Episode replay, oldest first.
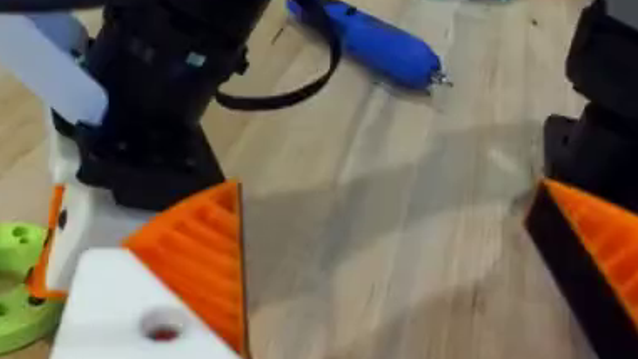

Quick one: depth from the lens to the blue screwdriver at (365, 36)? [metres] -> 0.608 m
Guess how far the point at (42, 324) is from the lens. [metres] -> 0.314 m
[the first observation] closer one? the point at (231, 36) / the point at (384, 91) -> The point at (231, 36)
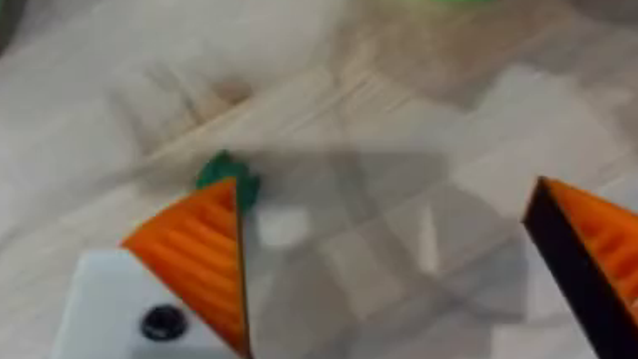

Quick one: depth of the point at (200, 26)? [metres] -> 0.341 m
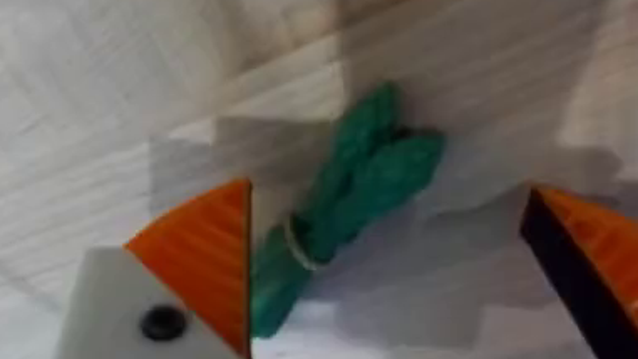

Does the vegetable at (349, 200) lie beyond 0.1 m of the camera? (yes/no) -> Yes
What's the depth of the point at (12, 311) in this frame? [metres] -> 0.238 m
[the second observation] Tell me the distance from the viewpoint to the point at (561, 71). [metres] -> 0.356 m
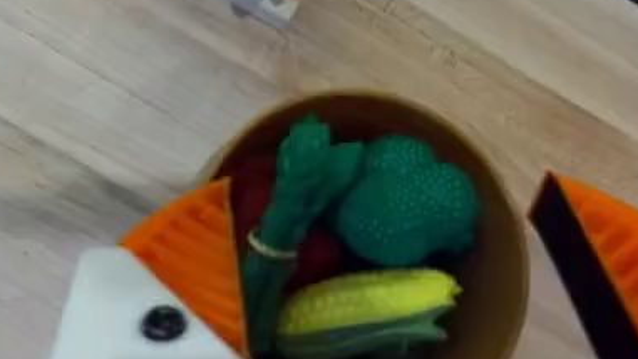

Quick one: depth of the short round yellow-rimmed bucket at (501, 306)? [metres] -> 0.263 m
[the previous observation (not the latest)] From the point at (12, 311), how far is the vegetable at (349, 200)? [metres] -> 0.152 m
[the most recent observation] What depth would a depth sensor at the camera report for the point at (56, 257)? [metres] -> 0.295 m
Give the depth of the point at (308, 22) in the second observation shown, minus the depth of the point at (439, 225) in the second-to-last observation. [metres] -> 0.132 m
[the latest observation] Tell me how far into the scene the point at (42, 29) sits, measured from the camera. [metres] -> 0.313 m
